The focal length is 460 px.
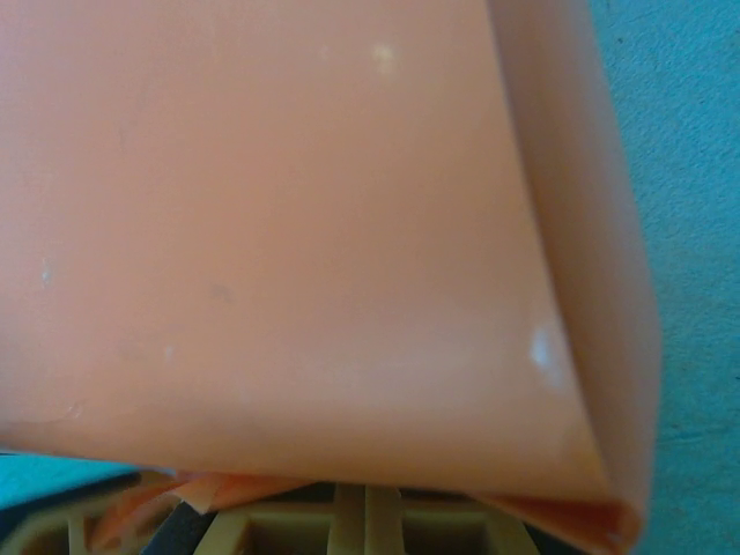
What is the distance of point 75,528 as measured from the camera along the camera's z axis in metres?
0.113

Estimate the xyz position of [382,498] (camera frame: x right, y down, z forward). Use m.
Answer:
(0.002, 0.031, 0.062)

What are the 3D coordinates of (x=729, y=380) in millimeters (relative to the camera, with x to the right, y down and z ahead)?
(61, 18, 77)

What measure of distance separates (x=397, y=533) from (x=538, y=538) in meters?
0.017

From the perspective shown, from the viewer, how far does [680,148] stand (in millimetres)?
82

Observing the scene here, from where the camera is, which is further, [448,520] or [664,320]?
[664,320]

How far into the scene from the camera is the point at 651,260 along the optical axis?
8.4 centimetres

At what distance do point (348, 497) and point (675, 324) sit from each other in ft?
0.213

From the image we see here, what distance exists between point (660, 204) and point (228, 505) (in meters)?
0.088

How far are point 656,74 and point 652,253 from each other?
3.3 centimetres

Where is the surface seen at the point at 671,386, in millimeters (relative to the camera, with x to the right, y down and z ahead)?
(55, 20, 81)

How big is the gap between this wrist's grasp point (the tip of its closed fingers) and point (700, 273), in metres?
0.069

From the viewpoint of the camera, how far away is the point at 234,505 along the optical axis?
60 millimetres

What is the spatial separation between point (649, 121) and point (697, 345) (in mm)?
42

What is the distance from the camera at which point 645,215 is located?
0.085 metres

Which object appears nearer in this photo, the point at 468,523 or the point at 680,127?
the point at 468,523

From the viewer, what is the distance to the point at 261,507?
60 mm

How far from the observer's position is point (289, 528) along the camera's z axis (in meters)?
0.060

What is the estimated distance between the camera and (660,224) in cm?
8.3

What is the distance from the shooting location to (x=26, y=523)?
0.370ft

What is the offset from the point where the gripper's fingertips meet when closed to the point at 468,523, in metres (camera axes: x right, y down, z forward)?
(0.013, -0.001, -0.034)

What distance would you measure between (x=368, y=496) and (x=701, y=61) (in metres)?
0.092
